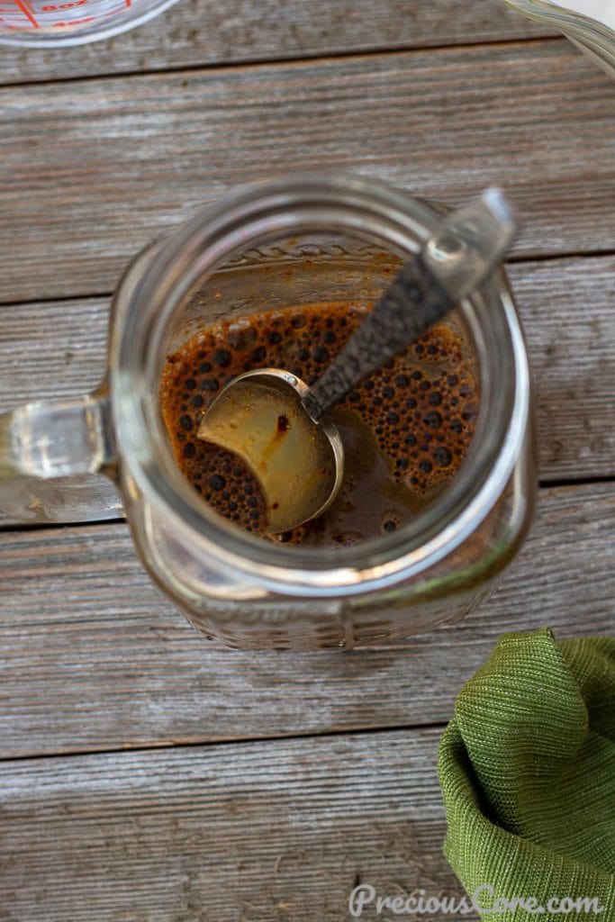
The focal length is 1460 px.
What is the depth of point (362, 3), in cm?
35.5
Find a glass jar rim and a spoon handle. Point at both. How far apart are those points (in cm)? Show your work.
Glass jar rim: at (202, 262), depth ≈ 25.9 cm
Spoon handle: at (420, 296), depth ≈ 23.9 cm
Offset across the image ≈ 3.8 cm
Depth offset = 25.9 − 23.9 = 2.0 cm
Straight-line distance = √(offset across the image² + depth offset²) = √(3.8² + 2.0²) = 4.3 cm
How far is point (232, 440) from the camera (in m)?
0.288
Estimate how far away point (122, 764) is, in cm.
34.5
